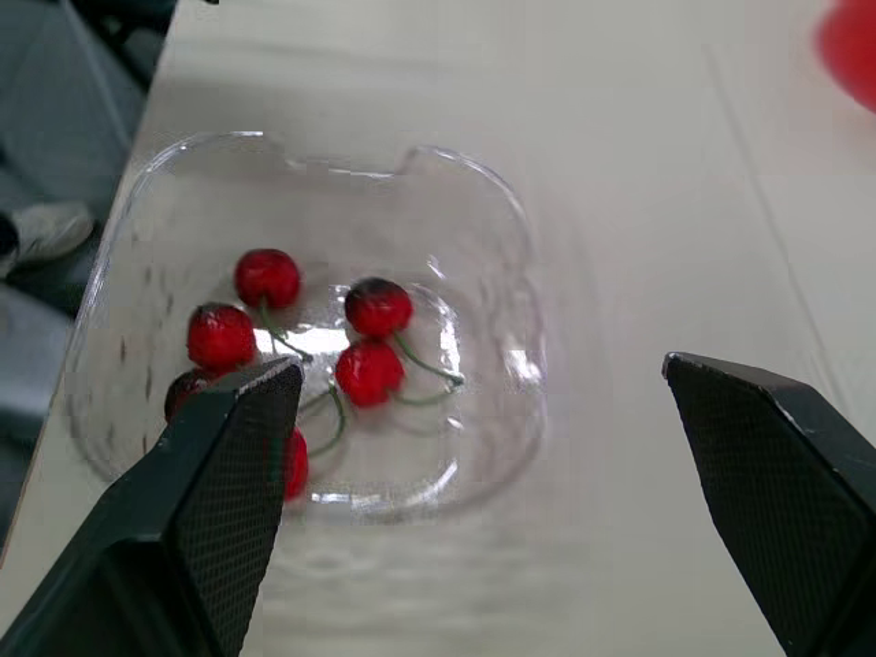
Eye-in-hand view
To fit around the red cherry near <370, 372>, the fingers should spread 28 millimeters.
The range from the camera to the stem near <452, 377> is 260 millimeters.
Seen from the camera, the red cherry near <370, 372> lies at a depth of 237 millimeters.
